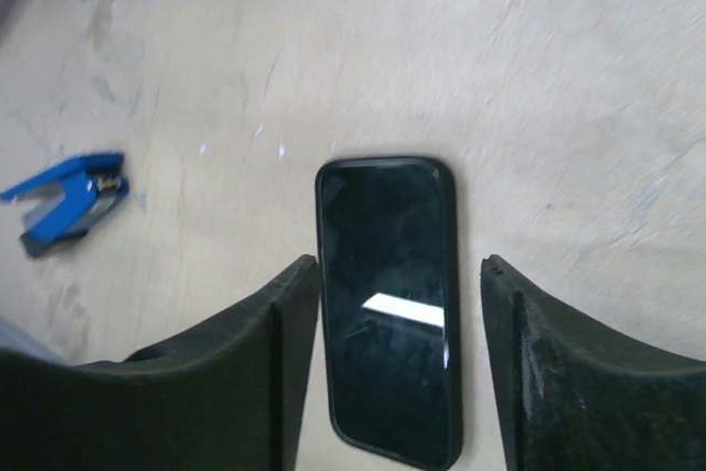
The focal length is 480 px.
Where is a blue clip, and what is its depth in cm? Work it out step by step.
Pixel: (70, 200)
Edge pixels: (55, 165), (87, 230)
Span in pixels = √((87 - 55)² + (230 - 165)²) = 72 px
Actual span ≈ 5.7 cm
Distance from the camera = focal length × actual span / span in pixels = 480 × 5.7 / 72 = 38.0 cm
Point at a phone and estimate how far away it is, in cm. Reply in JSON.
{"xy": [391, 307], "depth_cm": 22.8}
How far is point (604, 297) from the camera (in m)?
0.186
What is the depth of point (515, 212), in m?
0.201
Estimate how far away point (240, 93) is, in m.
0.280
